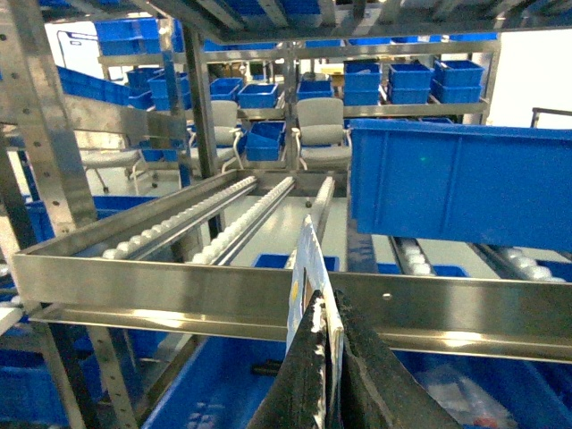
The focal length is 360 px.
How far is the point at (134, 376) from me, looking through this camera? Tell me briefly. I'd say 79 centimetres.
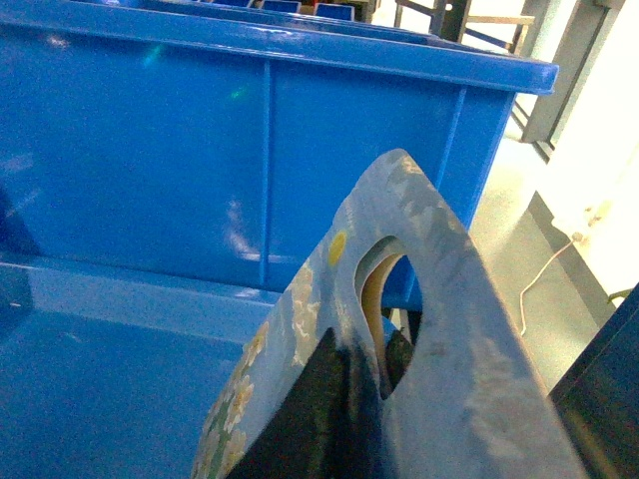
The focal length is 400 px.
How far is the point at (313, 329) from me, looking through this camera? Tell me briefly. I'd say 10 centimetres.
